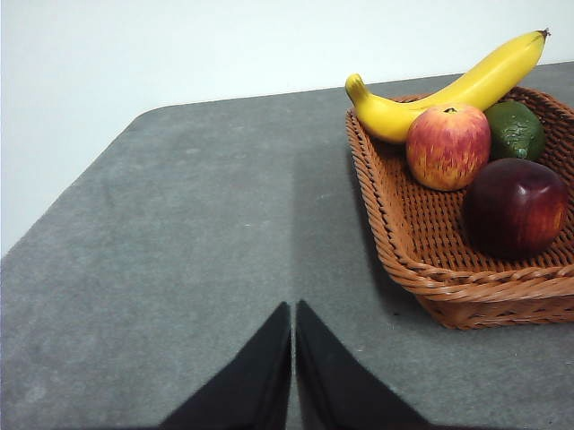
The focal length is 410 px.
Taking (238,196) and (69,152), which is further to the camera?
(69,152)

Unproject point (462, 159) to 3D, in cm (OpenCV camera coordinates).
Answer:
(13.7, -4.6, 33.3)

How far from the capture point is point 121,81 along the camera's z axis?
69.2 centimetres

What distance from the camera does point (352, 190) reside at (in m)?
0.41

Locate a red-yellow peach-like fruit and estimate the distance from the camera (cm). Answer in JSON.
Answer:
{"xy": [447, 146], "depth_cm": 33.0}

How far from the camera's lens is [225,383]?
0.08 metres

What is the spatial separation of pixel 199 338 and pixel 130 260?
119 millimetres

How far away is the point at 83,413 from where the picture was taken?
0.760 ft

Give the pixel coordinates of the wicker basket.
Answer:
(421,260)

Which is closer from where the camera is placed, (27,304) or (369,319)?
(369,319)

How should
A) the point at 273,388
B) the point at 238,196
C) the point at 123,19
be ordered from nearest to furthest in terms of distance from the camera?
the point at 273,388 → the point at 238,196 → the point at 123,19

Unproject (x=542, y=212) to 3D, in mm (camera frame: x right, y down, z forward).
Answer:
(153, -2, 252)

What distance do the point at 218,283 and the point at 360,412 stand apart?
25.2cm

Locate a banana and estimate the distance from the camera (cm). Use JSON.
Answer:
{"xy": [450, 89], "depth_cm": 39.6}

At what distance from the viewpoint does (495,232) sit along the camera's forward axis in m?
0.27

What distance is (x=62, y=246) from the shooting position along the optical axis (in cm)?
37.7

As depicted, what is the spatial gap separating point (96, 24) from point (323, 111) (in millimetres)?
388

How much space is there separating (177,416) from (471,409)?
190mm

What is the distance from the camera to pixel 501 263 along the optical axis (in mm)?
280

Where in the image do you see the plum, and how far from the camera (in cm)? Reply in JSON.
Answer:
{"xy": [513, 206], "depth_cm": 25.6}

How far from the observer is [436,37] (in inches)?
26.06

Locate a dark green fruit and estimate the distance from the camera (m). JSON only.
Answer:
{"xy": [513, 130], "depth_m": 0.353}
